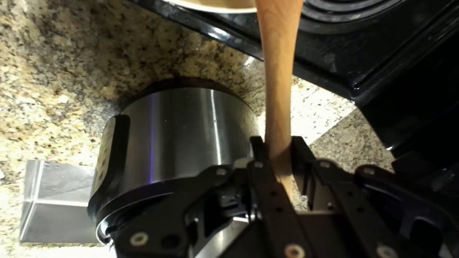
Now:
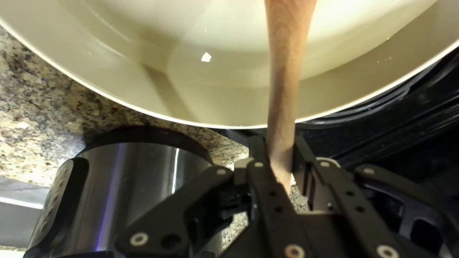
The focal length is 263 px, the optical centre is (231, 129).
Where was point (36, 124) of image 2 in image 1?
[75, 95]
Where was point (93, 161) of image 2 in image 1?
[132, 114]
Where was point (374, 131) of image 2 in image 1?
[416, 23]
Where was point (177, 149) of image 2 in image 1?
[211, 90]
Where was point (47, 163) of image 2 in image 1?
[92, 140]
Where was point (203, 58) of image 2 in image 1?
out of view
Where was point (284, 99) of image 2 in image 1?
moved
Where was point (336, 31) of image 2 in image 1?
out of view
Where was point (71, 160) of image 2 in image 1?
[113, 117]
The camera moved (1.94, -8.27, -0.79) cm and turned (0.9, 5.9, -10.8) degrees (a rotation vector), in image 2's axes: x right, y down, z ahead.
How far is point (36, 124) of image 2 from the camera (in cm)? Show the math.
Match in image 1: (75, 95)
Lens distortion: small
Without the rotation = (75, 95) rotated by (-0.9, -5.9, 10.8) degrees = (46, 64)
Disparity in y = 64 - 124 = -60 px
Pixels from centre = 64 - 129 = -65 px
Depth = (focal length × move down - pixels from centre × move ahead) / disparity = (263 × (-8.27) - (-65) × (-0.79)) / (-60) = (-2175.01 - 51.35) / (-60) = -2226.36 / (-60) = 37.1 cm
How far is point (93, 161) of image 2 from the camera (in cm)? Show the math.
Match in image 1: (132, 114)
Lens distortion: small
Without the rotation = (132, 114) rotated by (-0.9, -5.9, 10.8) degrees = (105, 96)
Disparity in y = 96 - 161 = -65 px
Pixels from centre = 96 - 129 = -33 px
Depth = (focal length × move down - pixels from centre × move ahead) / disparity = (263 × (-8.27) - (-33) × (-0.79)) / (-65) = (-2175.01 - 26.07) / (-65) = -2201.08 / (-65) = 33.9 cm
